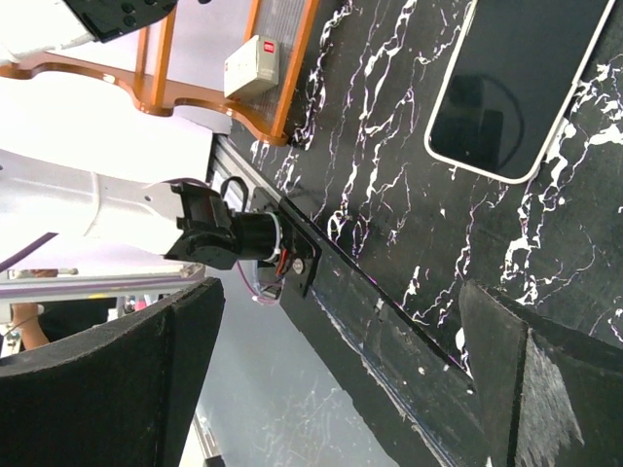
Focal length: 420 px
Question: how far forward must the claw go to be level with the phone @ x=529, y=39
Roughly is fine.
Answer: 20 cm more.

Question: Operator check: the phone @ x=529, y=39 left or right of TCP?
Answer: Right.

